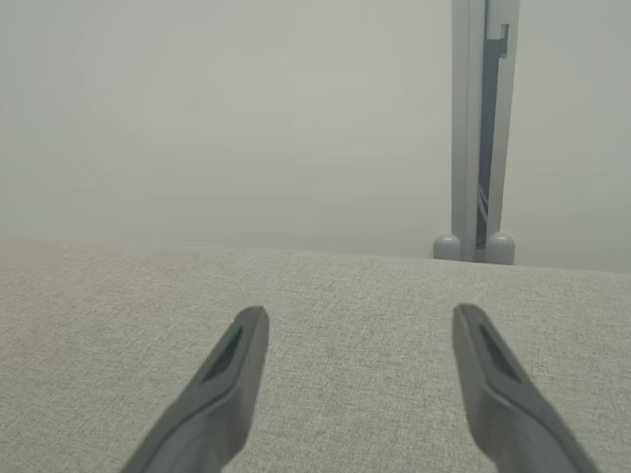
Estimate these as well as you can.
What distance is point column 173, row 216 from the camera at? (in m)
0.816
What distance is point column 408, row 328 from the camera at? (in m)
0.284
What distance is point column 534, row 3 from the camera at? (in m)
0.490
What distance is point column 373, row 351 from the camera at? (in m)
0.267
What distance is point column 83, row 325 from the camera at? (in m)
0.338
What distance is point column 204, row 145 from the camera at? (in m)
0.720
